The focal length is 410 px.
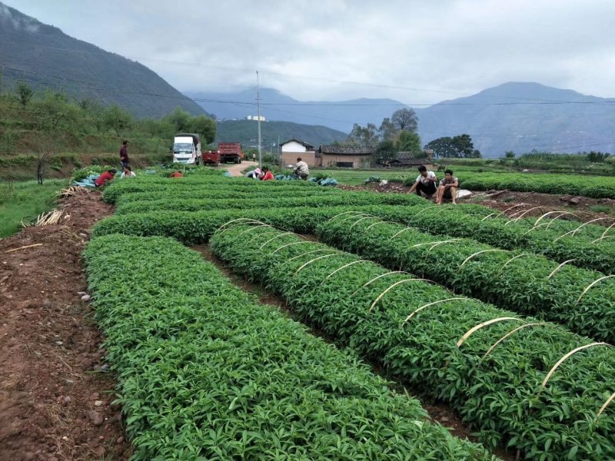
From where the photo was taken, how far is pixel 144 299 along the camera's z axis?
17.1 feet

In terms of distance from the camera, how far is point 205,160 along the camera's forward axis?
1523 inches

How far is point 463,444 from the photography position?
297cm

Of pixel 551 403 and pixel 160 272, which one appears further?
pixel 160 272

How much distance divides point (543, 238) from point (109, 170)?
17.6 m

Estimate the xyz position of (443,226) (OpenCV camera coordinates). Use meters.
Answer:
(3.39, -0.10, 10.15)

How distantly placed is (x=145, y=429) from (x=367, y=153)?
61.0 m

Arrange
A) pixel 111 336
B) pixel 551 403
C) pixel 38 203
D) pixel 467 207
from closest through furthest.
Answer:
1. pixel 551 403
2. pixel 111 336
3. pixel 467 207
4. pixel 38 203

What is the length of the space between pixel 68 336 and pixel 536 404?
5.14m

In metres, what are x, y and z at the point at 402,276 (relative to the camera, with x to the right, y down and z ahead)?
(1.41, 0.69, 6.08)

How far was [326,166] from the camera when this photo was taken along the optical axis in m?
58.9

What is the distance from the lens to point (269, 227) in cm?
938

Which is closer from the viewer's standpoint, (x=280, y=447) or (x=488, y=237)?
(x=280, y=447)

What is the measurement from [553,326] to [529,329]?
0.36 meters

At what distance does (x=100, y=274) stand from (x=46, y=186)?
49.9 feet

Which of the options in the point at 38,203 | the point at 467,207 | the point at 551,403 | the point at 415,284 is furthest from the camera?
the point at 38,203

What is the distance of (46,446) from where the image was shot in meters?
3.21

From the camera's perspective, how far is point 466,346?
4.14 meters

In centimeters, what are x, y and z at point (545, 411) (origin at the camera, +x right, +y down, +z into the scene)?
(194, 148, 333)

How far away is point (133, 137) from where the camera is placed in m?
43.5

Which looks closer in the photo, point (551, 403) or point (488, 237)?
point (551, 403)

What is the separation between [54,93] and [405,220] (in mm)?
43855

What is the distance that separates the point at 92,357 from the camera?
15.6 ft
